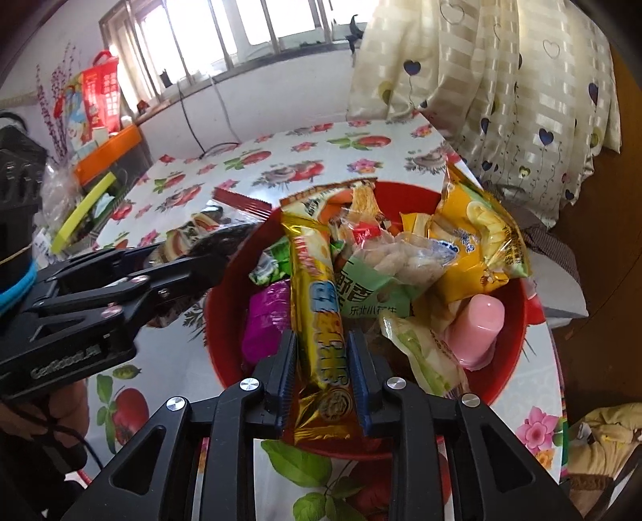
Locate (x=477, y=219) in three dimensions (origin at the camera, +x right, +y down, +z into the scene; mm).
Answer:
(96, -33, 127)

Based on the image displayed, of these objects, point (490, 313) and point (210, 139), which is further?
point (210, 139)

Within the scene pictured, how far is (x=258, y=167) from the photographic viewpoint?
0.429m

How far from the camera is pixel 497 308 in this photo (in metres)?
0.118

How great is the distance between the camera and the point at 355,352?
0.097 meters

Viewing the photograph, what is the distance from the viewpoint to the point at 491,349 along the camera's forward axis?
0.129 meters

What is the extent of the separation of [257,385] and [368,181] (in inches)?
7.09

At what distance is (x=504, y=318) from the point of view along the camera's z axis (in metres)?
0.123

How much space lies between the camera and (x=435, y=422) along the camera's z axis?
0.063 m

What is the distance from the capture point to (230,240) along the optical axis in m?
0.122

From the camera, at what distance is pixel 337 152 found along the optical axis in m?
0.406

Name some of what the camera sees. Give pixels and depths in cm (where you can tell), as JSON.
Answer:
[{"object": "pink jelly cup", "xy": [477, 325], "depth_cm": 11.7}, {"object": "yellow pack", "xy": [477, 249], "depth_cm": 13.0}, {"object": "long yellow snack bar", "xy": [317, 281], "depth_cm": 12.3}, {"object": "red bowl", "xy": [515, 309], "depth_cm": 11.6}, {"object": "magenta pack", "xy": [265, 321], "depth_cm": 14.8}, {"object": "orange box", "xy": [108, 148]}]

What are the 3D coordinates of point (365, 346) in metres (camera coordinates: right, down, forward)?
(0.019, 0.031, 0.099)

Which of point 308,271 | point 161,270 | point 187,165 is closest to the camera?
point 161,270

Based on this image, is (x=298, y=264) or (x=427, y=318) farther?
(x=427, y=318)

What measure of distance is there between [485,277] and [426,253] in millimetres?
40

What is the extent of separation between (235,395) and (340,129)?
0.569 m

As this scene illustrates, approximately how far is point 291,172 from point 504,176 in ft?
2.087
